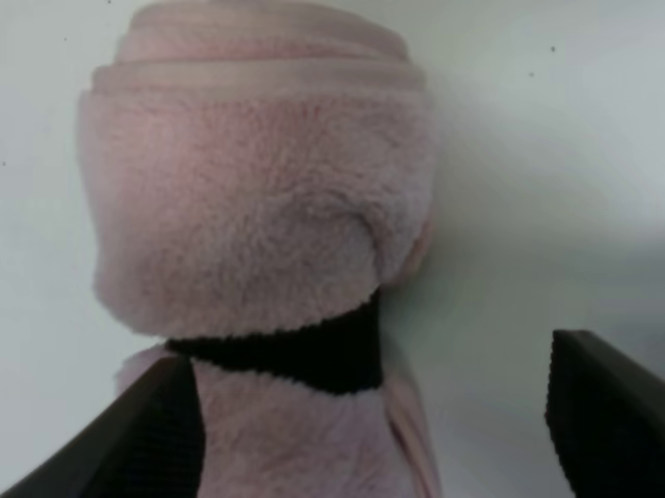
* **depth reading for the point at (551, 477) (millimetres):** 179
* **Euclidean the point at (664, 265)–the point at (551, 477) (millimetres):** 67
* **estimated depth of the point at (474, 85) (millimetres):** 191
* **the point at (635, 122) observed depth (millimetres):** 172
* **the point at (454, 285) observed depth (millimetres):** 194
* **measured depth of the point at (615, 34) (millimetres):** 174
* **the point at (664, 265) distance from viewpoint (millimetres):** 170
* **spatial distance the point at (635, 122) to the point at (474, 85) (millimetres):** 46
